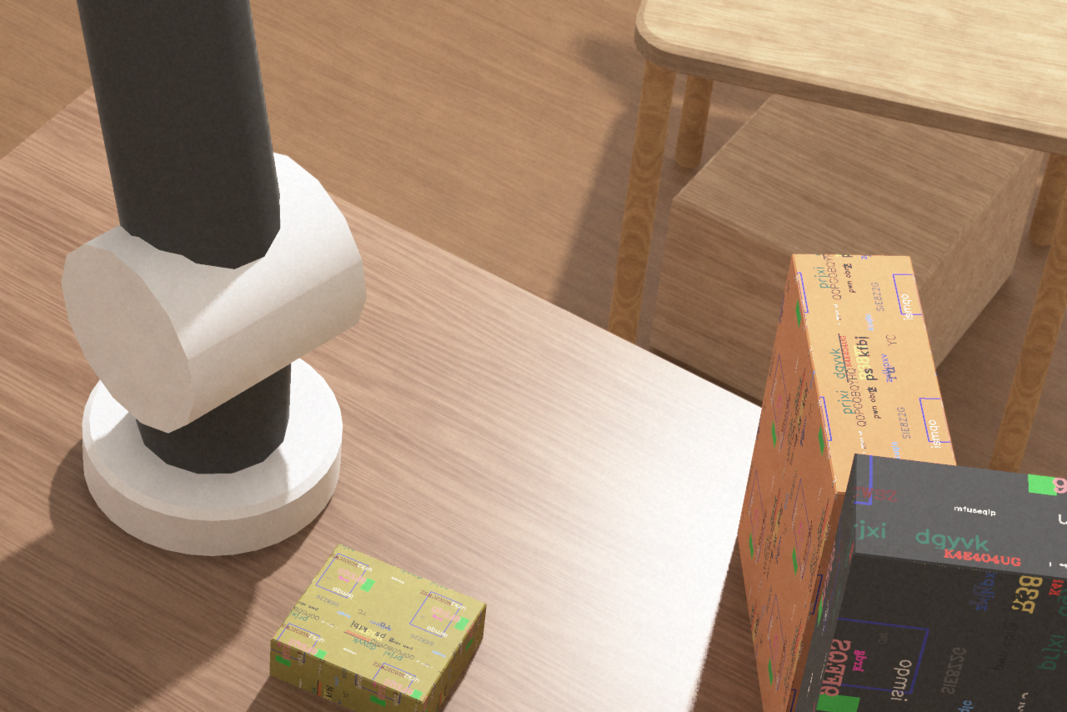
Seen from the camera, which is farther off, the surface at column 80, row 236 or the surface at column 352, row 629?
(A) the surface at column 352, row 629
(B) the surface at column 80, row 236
B
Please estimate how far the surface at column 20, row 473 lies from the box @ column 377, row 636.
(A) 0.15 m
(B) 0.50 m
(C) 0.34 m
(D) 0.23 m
D
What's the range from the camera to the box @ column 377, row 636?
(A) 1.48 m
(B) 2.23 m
A
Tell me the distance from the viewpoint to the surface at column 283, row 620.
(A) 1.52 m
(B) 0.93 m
A
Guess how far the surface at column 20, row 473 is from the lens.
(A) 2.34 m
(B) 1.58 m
B
